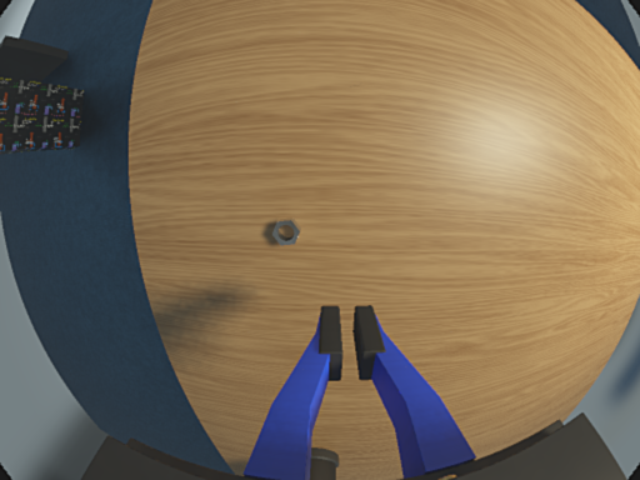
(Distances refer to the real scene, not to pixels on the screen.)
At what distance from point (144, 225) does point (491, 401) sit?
539mm

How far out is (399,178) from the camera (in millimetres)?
181

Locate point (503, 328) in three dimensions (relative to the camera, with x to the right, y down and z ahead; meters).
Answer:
(0.220, 0.106, 0.219)

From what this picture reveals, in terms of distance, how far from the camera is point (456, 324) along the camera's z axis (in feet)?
0.71

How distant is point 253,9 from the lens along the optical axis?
0.460 ft

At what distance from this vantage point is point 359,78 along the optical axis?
0.523ft

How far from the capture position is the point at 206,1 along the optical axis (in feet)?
0.44

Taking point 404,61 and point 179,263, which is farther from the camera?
point 179,263

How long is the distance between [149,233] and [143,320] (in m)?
1.62

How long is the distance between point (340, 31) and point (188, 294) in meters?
0.28

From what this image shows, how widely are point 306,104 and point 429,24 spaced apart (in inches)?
5.54

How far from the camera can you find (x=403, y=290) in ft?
0.68

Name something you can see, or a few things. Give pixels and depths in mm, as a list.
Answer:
- nut [281, 236]: 192 mm

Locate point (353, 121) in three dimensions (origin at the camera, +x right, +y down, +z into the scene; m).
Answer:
(0.025, -0.091, 0.170)

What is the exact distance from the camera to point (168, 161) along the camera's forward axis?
0.18 m

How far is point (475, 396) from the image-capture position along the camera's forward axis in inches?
10.06
